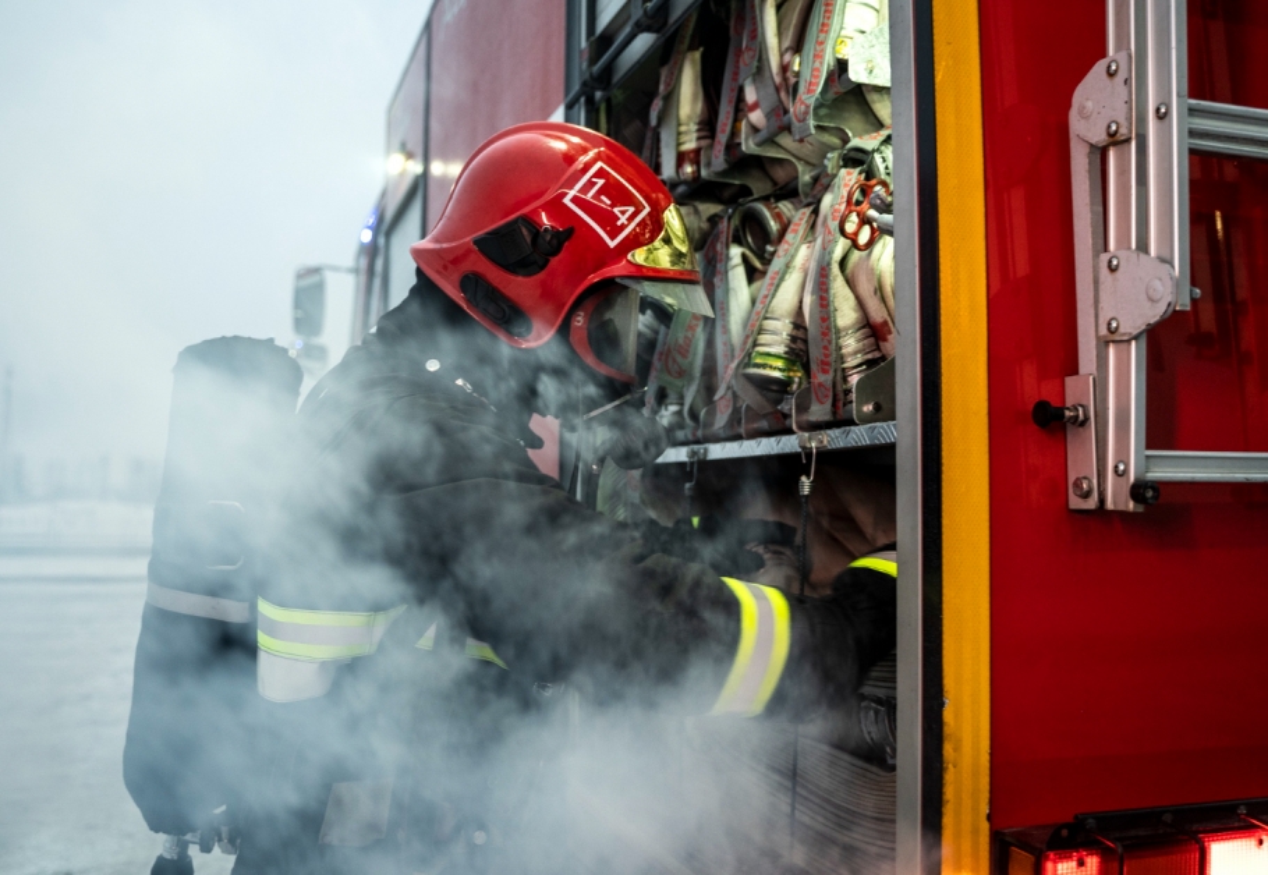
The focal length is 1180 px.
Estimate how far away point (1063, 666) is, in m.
0.98
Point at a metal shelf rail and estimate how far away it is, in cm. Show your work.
Pixel: (787, 445)
Edges: (656, 461), (896, 431)
Apparent span = √((896 − 656)² + (461 − 431)²) = 242 px
Real span ≈ 28.8 cm
Depth = focal length × real span / apparent span = 1180 × 28.8 / 242 = 140.4 cm
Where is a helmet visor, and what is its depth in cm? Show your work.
Pixel: (673, 294)
Edges: (617, 280), (712, 308)
Apparent span = √((712 − 617)² + (308 − 280)²) = 99 px
Real span ≈ 12.2 cm
Depth = focal length × real span / apparent span = 1180 × 12.2 / 99 = 145.4 cm
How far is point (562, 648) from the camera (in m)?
1.12
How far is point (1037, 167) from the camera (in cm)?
99.3
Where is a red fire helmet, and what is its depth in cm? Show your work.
Pixel: (555, 233)
Edges: (410, 247), (686, 230)
Apparent span = √((686 − 410)² + (247 − 230)²) = 277 px
Real span ≈ 33.4 cm
Depth = focal length × real span / apparent span = 1180 × 33.4 / 277 = 142.3 cm
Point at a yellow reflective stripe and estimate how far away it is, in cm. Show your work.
Pixel: (321, 631)
Edges: (257, 631), (386, 630)
Apparent span = √((386 − 257)² + (631 − 630)²) = 129 px
Real span ≈ 13.2 cm
Depth = focal length × real span / apparent span = 1180 × 13.2 / 129 = 120.7 cm
